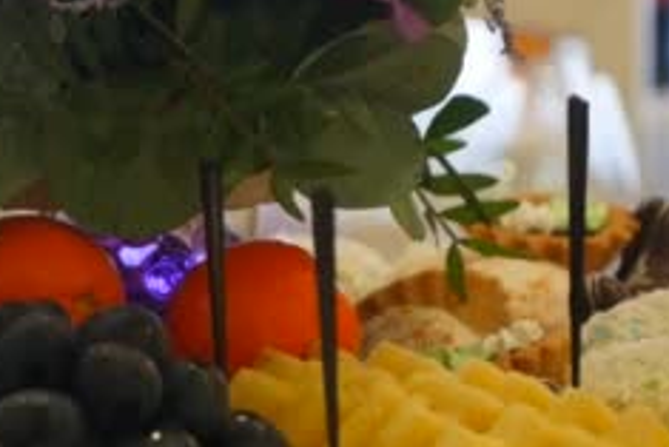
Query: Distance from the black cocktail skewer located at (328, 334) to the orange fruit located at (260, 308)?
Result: The direct distance between the orange fruit located at (260, 308) and the black cocktail skewer located at (328, 334) works out to 9.5 centimetres.
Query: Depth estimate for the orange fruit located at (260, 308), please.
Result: The orange fruit located at (260, 308) is at a depth of 87.8 centimetres.
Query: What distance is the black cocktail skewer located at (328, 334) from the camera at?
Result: Relative to the camera, the black cocktail skewer located at (328, 334) sits at a depth of 78.4 centimetres.
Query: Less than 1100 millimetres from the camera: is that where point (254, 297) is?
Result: yep
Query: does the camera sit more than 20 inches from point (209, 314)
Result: yep
